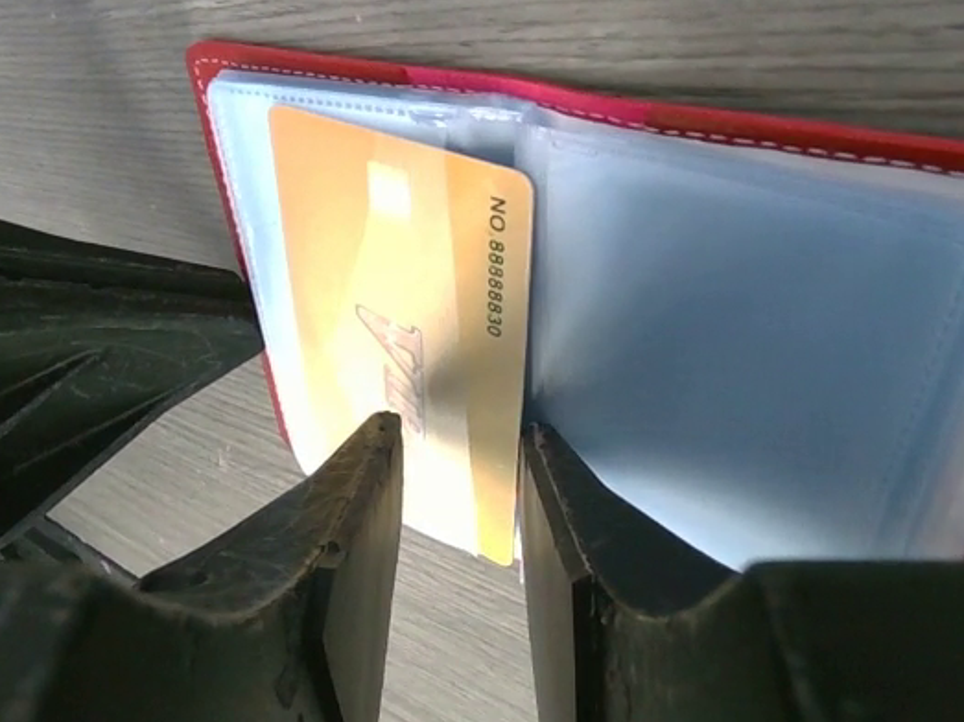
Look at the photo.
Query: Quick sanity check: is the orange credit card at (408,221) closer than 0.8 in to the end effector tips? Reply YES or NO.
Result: NO
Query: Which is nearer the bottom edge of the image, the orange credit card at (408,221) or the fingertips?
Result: the fingertips
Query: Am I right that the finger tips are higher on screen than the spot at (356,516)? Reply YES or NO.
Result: YES
